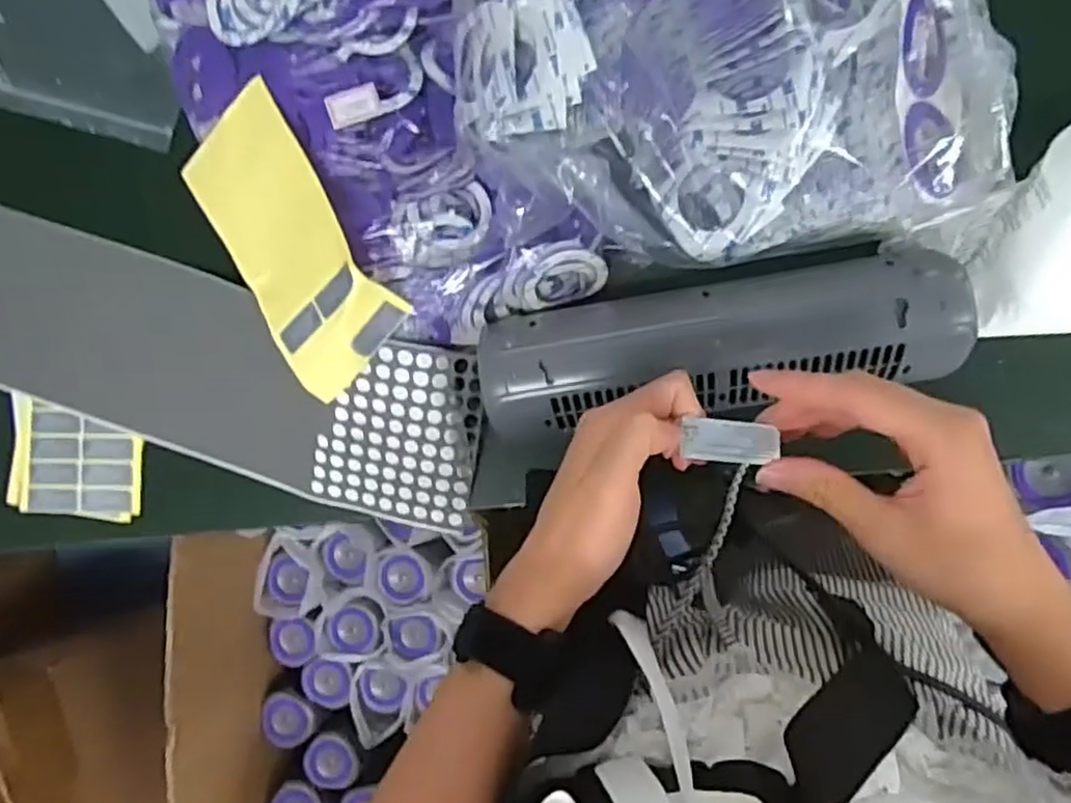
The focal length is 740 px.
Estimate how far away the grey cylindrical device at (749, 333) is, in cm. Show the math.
Opposite edges: (480, 386), (975, 307)
Real size ≈ 33.3 cm
Size in the image = √((975 - 480)² + (386 - 307)²) = 501 px
Depth = focal length × real size / size in the image = 740 × 33.3 / 501 = 49.2 cm
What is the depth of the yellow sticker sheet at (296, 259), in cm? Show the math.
Opposite edges: (213, 128), (367, 365)
Real size ≈ 20.0 cm
Size in the image = √((367 - 213)² + (365 - 128)²) = 283 px
Depth = focal length × real size / size in the image = 740 × 20.0 / 283 = 52.3 cm
